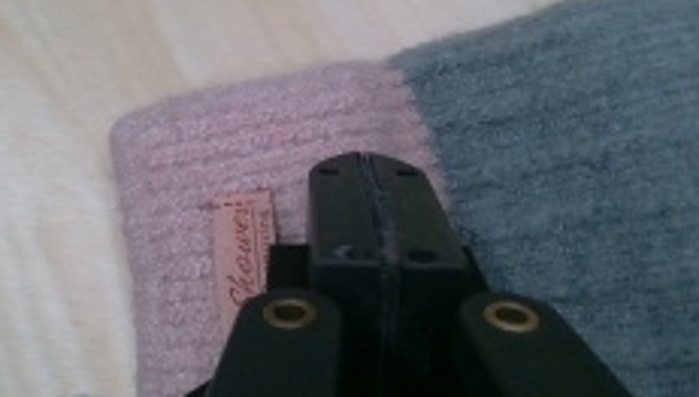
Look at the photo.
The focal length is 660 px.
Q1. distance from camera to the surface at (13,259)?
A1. 0.125 meters

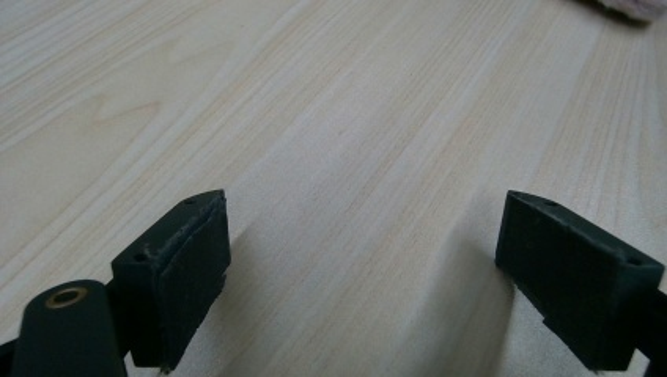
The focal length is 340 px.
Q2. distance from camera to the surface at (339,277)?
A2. 0.101 meters

